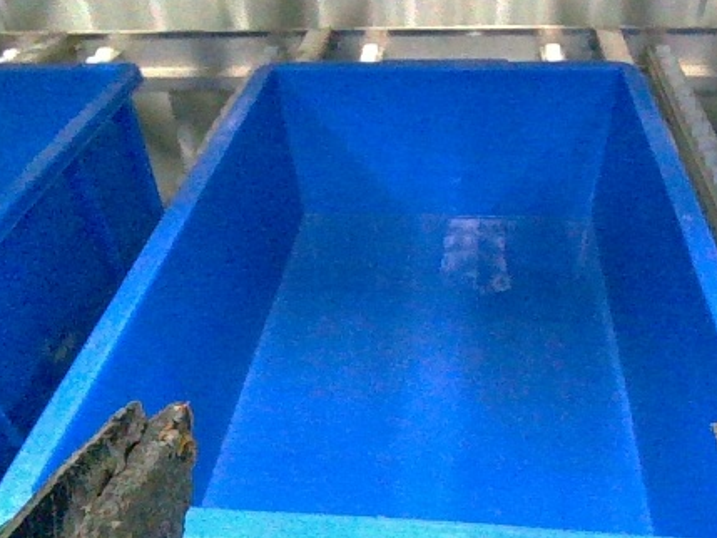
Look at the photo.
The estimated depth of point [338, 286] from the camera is 664 mm.
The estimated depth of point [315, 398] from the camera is 547 mm.
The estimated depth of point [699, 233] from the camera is 420 mm.
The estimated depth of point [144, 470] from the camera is 88 mm.
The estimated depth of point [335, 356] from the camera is 583 mm.
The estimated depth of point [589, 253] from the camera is 665 mm.
